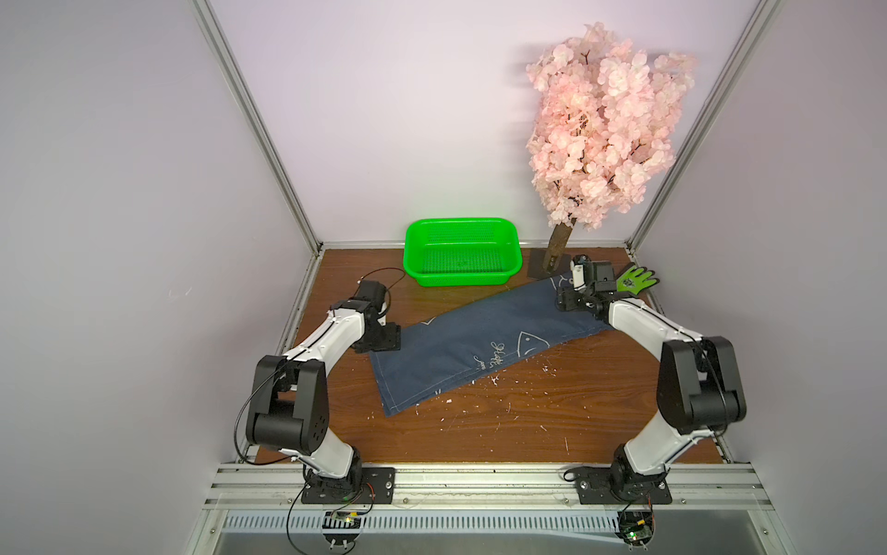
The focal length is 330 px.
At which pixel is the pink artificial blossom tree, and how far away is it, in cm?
(607, 117), 68.4 cm
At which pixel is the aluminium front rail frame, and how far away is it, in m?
(444, 487), 0.761 m
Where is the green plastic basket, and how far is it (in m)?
(443, 251), 1.211 m
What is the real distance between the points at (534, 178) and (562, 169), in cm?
10.0
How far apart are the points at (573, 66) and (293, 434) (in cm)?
84.1
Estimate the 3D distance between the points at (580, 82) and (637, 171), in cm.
22.1
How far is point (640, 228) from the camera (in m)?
1.173
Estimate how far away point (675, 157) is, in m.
0.969
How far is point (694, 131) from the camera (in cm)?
90.9
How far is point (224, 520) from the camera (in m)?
0.721
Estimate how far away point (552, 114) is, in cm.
76.4
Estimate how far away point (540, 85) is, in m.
0.716
